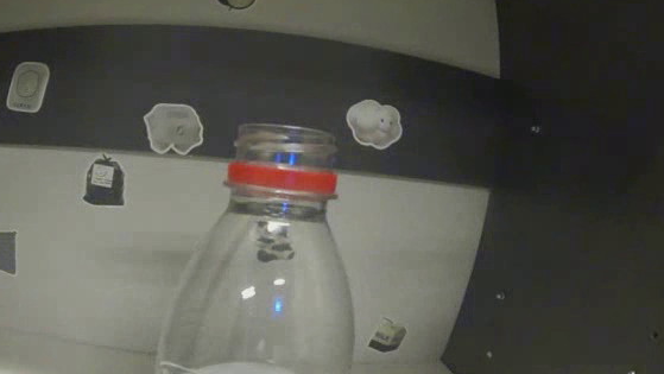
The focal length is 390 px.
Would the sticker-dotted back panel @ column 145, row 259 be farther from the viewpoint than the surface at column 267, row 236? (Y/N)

Y.

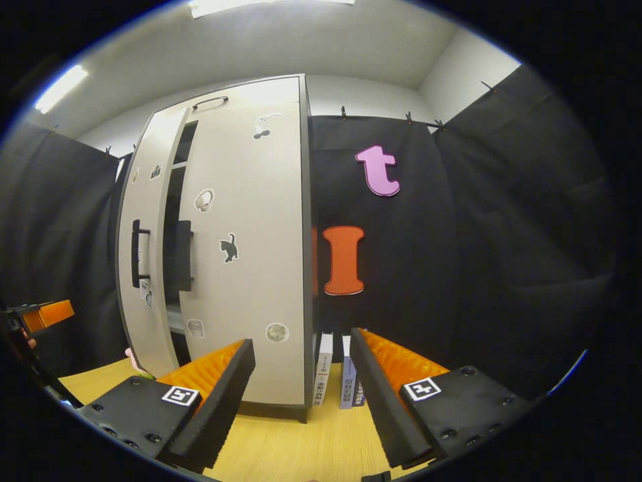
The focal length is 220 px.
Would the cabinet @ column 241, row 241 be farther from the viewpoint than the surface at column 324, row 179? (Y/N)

N.

